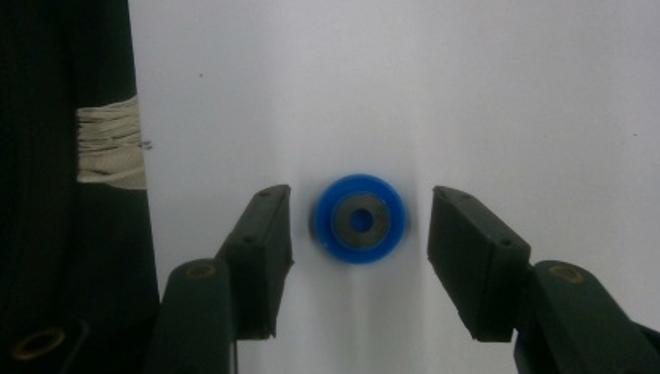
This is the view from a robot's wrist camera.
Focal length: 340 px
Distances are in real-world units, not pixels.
- Length of the straight line joining the spot at pixel (x=322, y=49) and the spot at pixel (x=319, y=343)?
- ~0.101 meters
- the depth at the spot at pixel (x=319, y=343)?
- ~0.120 meters
- how far away is the spot at pixel (x=322, y=49) from the camera in this shot
- ~0.112 meters
- Tell me the distance between the camera and the spot at pixel (x=168, y=224).
- ~0.114 meters
